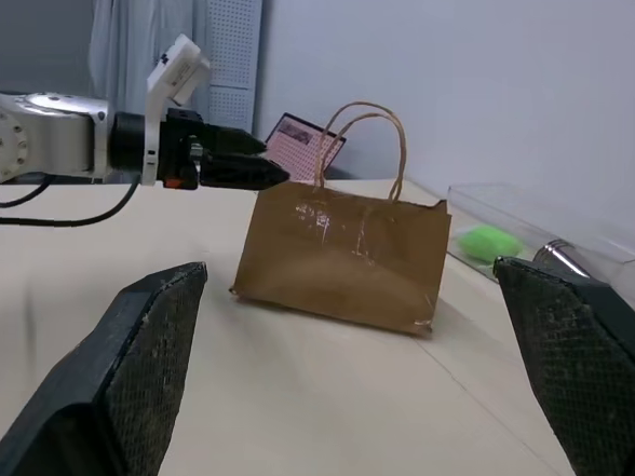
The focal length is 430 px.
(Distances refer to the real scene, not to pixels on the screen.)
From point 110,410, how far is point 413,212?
0.360 m

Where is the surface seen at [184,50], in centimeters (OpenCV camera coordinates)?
(-9.5, -13.3, 29.5)

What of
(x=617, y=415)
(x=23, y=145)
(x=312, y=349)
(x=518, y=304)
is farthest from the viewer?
(x=312, y=349)

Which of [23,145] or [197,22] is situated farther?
[197,22]

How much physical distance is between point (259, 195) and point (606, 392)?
36.0 cm

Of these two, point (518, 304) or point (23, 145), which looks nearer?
point (518, 304)

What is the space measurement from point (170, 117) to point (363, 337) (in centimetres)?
25.4

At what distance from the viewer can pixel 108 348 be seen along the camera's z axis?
62mm

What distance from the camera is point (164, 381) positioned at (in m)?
0.076

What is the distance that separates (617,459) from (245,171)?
307 millimetres

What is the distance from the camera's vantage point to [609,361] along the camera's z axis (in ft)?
0.214

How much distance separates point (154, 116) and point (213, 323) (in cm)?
18.1

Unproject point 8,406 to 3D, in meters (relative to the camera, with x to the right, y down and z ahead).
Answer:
(-0.196, 0.107, 0.260)

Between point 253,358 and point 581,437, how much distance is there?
0.296 m

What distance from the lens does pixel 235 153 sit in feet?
1.107

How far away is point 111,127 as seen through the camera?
0.990ft

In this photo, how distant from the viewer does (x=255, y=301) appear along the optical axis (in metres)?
0.416

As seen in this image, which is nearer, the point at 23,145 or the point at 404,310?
the point at 23,145

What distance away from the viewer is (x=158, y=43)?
1.228 m

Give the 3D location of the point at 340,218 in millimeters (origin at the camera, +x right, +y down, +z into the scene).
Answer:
(21, -18, 399)

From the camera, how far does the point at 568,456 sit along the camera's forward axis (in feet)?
0.250

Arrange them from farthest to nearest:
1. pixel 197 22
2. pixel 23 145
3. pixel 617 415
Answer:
pixel 197 22
pixel 23 145
pixel 617 415

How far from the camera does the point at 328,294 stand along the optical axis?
39.4cm
